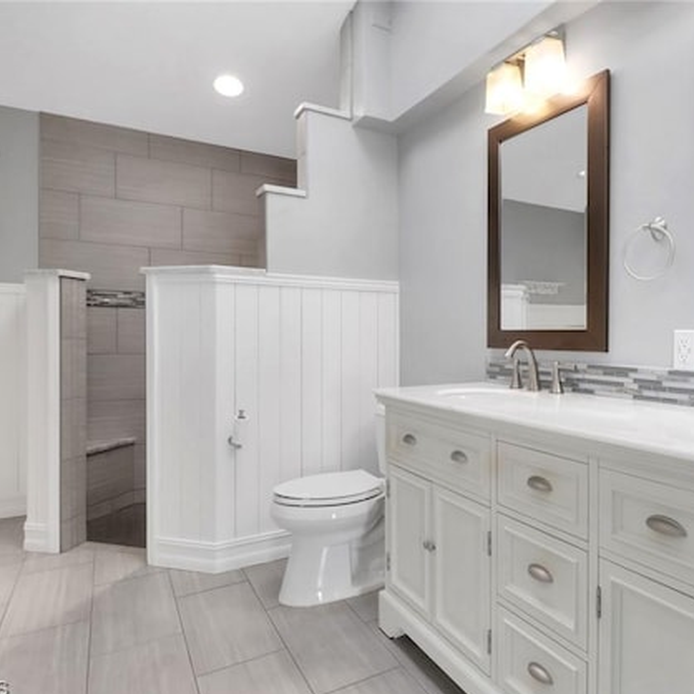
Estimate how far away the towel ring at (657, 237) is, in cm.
158.0
